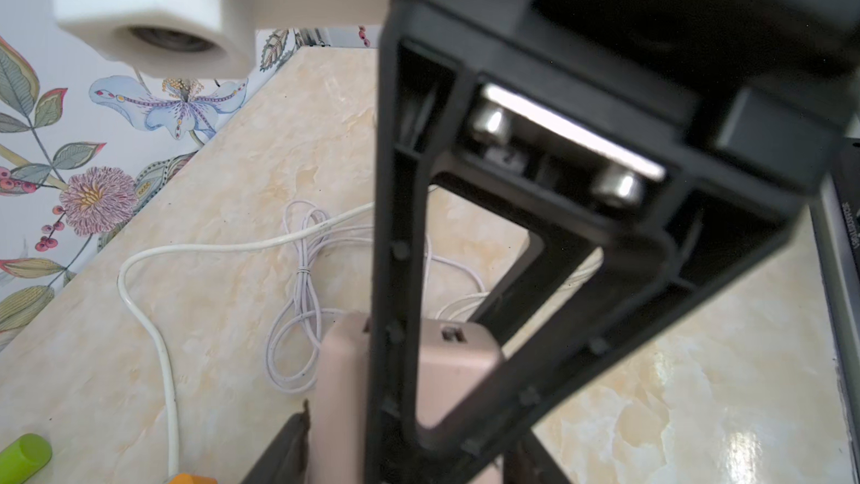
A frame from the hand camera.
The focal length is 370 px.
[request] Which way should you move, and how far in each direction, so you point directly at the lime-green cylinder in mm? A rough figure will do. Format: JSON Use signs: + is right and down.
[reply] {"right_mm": -309, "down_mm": 201}
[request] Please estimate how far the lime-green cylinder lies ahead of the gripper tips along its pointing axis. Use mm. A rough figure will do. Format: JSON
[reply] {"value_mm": 123}
